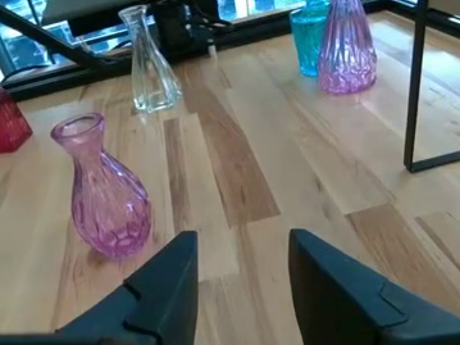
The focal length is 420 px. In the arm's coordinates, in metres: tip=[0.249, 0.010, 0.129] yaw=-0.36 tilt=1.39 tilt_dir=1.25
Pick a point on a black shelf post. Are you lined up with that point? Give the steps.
Black shelf post: pixel (415, 73)
Where the gripper would land if lowered vertically: below the image
Gap right in the image ≈ 0.135 m
Gap up in the image ≈ 0.210 m
Image right, in the arm's axes = (cos(yaw), sin(yaw)) = (cos(-0.36), sin(-0.36)) = (0.936, -0.352)
Image up, in the arm's axes = (-sin(yaw), cos(yaw)) = (0.352, 0.936)
Move = gap right × image right + gap up × image up = 0.135 × (0.936, -0.352) + 0.210 × (0.352, 0.936) = (0.200, 0.149) m
New position = tip + move = (0.249, 0.010) + (0.200, 0.149) = (0.449, 0.159) m
Distance to move = √(0.200² + 0.149²) = 0.249 m
Lined up (within 0.02 m)? 0.249 ≥ 0.02, so no
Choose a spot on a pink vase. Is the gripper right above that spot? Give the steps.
Pink vase: pixel (103, 189)
Where the gripper would land if lowered vertically: below the image
Gap right in the image ≈ -0.102 m
Gap up in the image ≈ 0.170 m
Image right, in the arm's axes = (cos(yaw), sin(yaw)) = (cos(-0.36), sin(-0.36)) = (0.936, -0.352)
Image up, in the arm's axes = (-sin(yaw), cos(yaw)) = (0.352, 0.936)
Move = gap right × image right + gap up × image up = -0.102 × (0.936, -0.352) + 0.170 × (0.352, 0.936) = (-0.036, 0.195) m
New position = tip + move = (0.249, 0.010) + (-0.036, 0.195) = (0.213, 0.205) m
Distance to move = √((-0.036)² + 0.195²) = 0.198 m
Lined up (within 0.02 m)? 0.198 ≥ 0.02, so no
